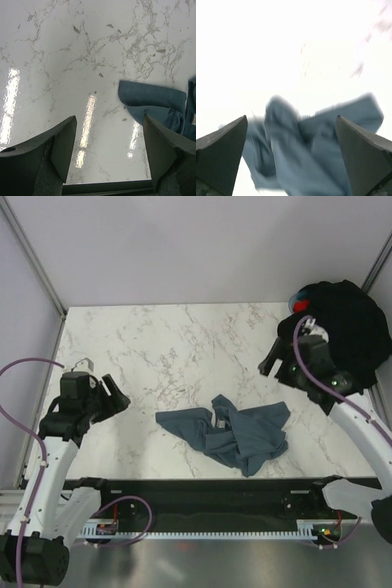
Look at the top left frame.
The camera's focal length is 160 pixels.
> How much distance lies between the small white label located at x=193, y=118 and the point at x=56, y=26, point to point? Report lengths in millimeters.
354 mm
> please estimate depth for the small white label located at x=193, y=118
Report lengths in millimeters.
364 mm
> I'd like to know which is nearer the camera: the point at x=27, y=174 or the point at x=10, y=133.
The point at x=27, y=174
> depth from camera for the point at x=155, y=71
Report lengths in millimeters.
338 mm
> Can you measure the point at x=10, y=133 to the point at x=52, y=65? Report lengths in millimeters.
127 mm
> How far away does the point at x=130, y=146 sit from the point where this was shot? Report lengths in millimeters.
343 mm
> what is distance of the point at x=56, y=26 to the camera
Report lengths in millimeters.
263 mm
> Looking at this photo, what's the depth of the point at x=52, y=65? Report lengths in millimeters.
269 mm
